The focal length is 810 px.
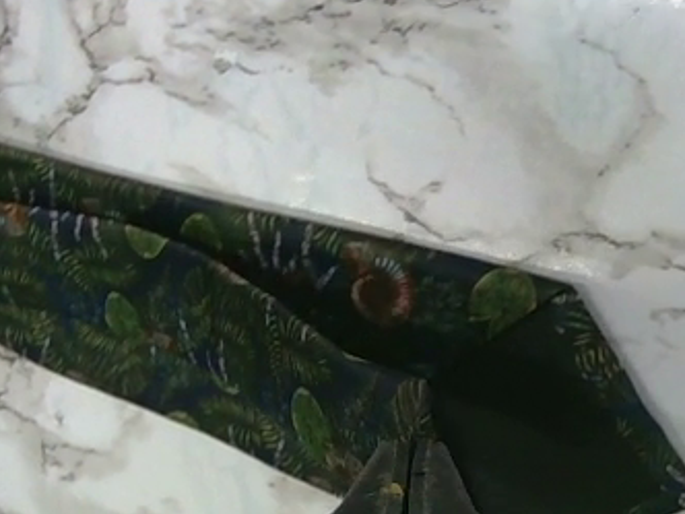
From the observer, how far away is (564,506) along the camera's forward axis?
7.39 inches

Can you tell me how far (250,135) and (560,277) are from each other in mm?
90

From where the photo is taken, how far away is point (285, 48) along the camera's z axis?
0.688 feet

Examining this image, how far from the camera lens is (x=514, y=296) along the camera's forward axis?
7.22 inches

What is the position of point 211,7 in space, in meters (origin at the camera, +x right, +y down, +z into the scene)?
(-0.032, -0.062, 0.219)

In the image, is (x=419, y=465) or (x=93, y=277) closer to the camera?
(x=419, y=465)

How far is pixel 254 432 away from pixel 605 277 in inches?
4.40

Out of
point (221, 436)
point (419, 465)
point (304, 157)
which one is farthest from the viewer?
point (221, 436)

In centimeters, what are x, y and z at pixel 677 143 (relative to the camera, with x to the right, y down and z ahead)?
(6.9, -2.4, 16.3)

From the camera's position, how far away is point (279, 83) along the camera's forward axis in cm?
21.2

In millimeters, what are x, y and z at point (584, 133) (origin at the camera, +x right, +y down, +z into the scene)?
(52, -27, 173)

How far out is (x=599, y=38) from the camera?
168 mm

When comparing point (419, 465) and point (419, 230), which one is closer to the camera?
point (419, 465)

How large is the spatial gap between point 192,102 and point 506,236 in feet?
0.310

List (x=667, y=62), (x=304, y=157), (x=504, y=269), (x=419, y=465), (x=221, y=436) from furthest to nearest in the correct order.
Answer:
(x=221, y=436), (x=304, y=157), (x=504, y=269), (x=667, y=62), (x=419, y=465)

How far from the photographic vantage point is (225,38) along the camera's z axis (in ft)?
0.716

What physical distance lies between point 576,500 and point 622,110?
0.091m

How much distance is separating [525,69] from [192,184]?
100 mm

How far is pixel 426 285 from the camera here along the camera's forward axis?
0.642ft

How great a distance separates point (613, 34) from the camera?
0.166 meters

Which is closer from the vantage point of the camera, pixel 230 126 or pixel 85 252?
pixel 230 126

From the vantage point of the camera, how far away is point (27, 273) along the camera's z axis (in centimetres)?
26.2

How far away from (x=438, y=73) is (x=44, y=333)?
157 millimetres
